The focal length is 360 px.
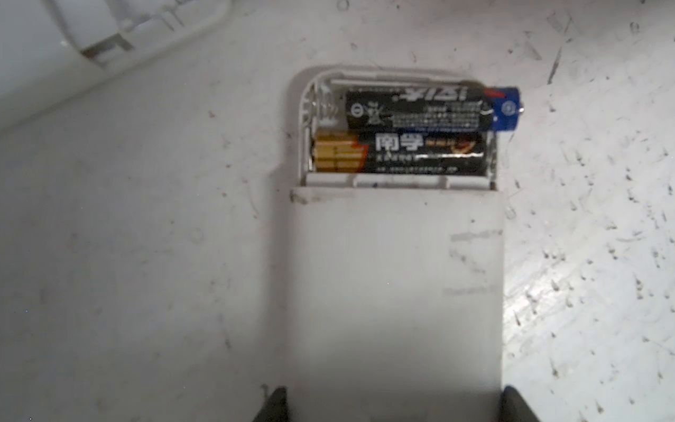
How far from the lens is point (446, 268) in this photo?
3.30 inches

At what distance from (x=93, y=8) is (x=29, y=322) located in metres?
0.074

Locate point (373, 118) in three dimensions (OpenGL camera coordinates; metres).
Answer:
(0.010, 0.022, -0.088)

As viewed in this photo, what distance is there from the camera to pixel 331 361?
86mm

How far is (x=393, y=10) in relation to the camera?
100mm

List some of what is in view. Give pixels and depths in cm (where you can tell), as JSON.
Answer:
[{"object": "white remote control", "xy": [392, 286]}, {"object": "blue-tipped battery", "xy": [436, 110], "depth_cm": 8.6}]

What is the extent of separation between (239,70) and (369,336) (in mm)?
74

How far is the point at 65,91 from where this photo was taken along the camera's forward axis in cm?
9.9

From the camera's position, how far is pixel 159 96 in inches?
4.03

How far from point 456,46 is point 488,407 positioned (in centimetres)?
9.2

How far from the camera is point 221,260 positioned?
0.103 m

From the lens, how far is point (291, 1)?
101 millimetres

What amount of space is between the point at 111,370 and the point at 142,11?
85 millimetres

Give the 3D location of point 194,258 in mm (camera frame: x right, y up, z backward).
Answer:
(-37, -12, -103)

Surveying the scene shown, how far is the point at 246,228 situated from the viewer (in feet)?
0.335
